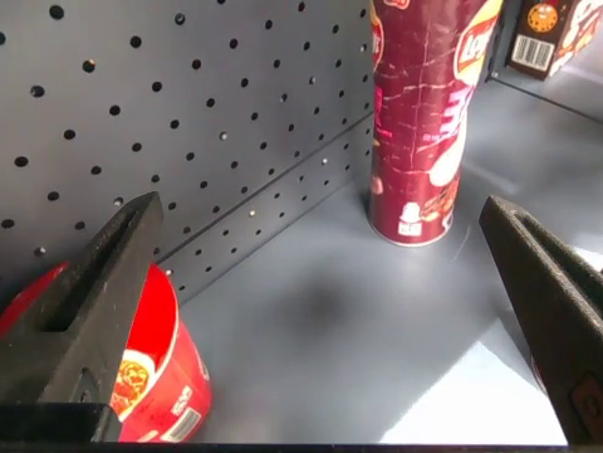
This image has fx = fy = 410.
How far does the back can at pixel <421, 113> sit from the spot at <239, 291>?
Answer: I'd say 166 mm.
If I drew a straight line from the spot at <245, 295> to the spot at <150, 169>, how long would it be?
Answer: 113 mm or so.
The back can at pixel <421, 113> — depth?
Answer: Approximately 218 mm.
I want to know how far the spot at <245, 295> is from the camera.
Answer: The spot at <245, 295> sits about 289 mm away.
